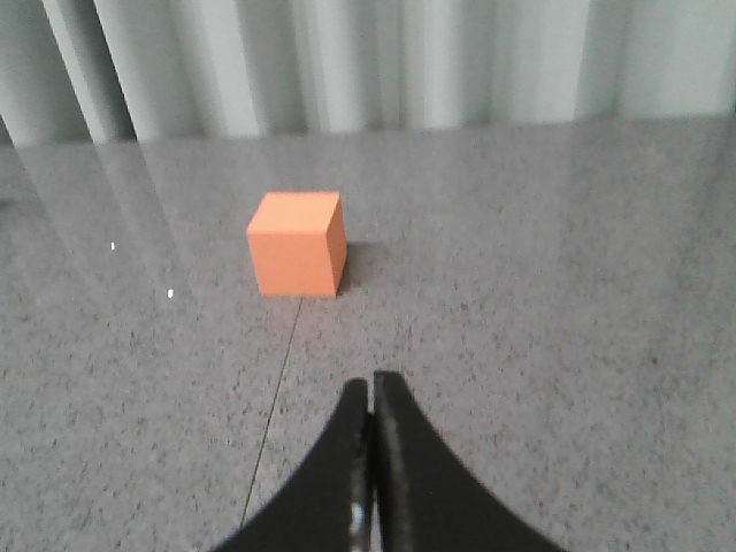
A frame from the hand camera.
Q: Measure how far pixel (x=489, y=481) and pixel (x=64, y=480) are from each other. In mm, please. Tell me briefly.
A: Approximately 235 mm.
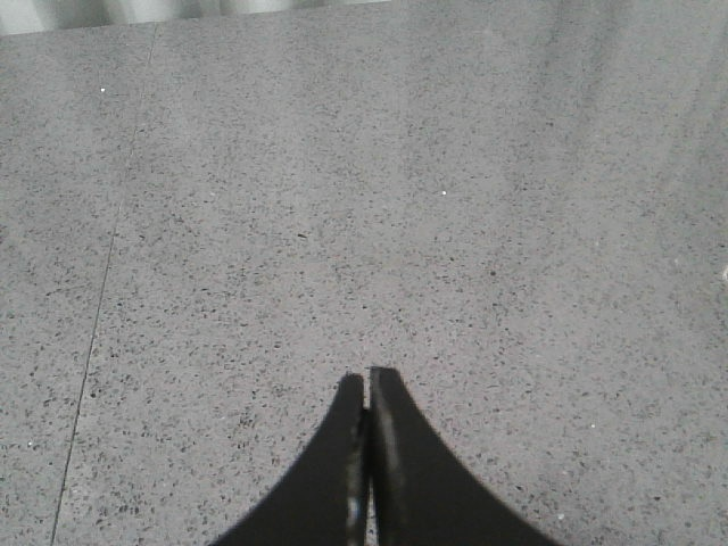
Q: Measure how far pixel (x=106, y=463) and pixel (x=193, y=76) are from each other. In mm, please. Tell me briefly.
A: Approximately 370 mm.
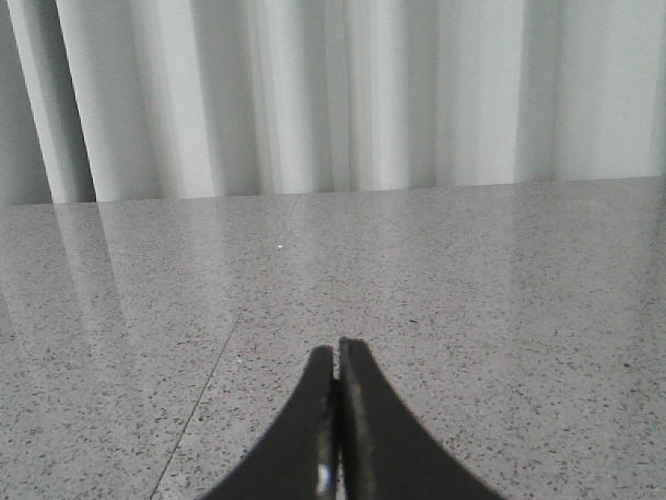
Q: Measure how far pixel (x=191, y=406) and pixel (x=476, y=205) are from each other. In mm, please. Tell me briefly.
A: Approximately 424 mm.
